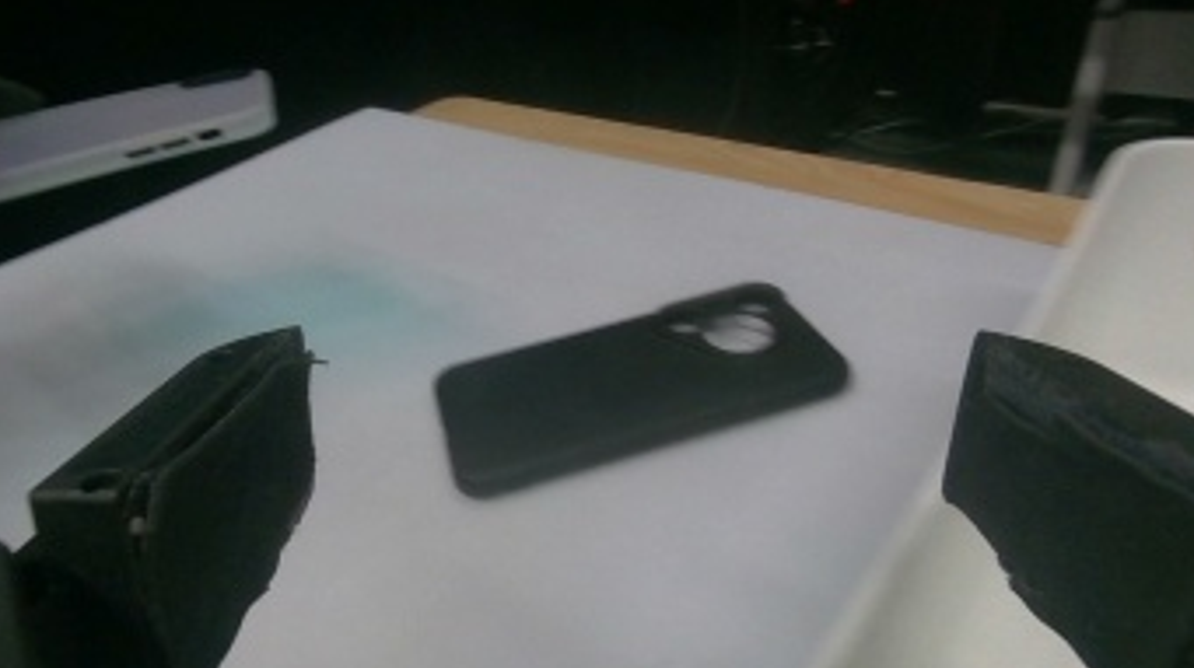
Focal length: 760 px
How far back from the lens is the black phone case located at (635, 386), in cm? 30.9 cm
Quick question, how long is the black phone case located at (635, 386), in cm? 16.1 cm
